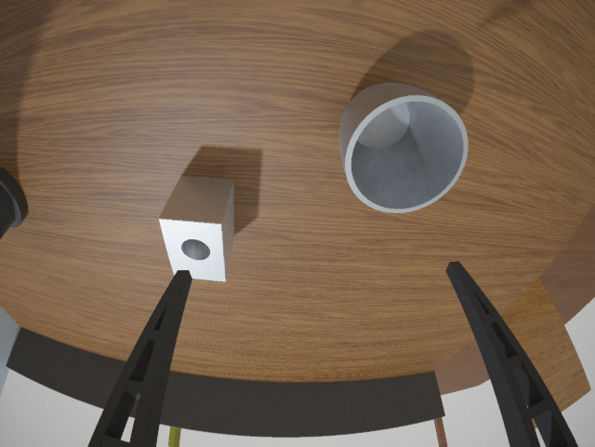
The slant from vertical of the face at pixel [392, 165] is 15°.
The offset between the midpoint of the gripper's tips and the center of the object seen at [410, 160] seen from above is 6.2 cm.
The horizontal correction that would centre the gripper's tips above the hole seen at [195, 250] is 12.3 cm.
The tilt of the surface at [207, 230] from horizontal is 0°.
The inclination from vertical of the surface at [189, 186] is 0°.
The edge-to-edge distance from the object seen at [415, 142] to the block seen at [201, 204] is 9.3 cm.
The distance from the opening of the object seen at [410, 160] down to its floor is 6.6 cm.
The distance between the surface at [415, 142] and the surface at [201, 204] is 17.6 cm.
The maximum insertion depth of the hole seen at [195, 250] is 1.8 cm.
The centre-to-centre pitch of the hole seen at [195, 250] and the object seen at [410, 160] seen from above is 17.0 cm.
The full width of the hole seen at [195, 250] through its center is 2.5 cm.
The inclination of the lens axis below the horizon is 49°.
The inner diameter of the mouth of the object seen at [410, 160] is 7.4 cm.
